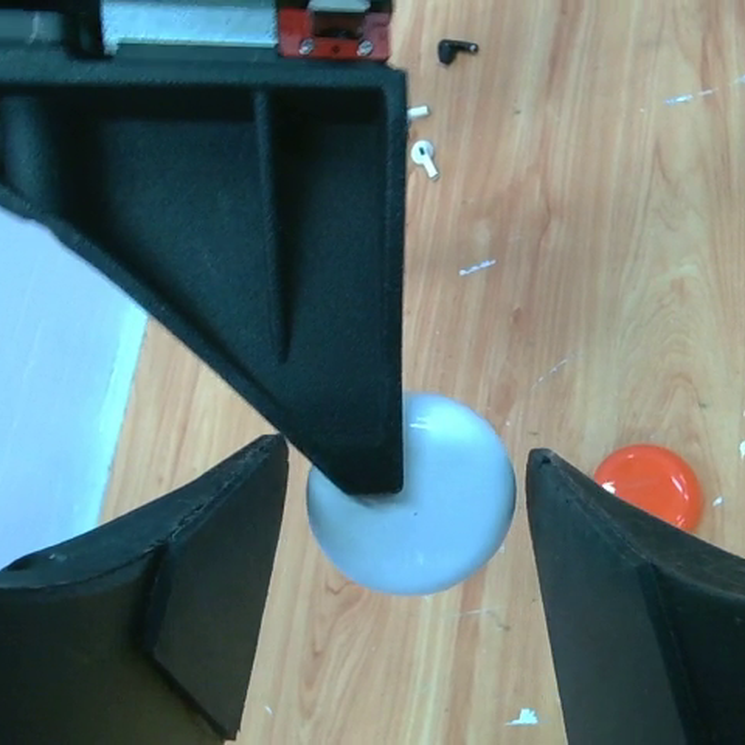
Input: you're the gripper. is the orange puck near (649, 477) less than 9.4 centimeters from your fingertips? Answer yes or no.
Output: No
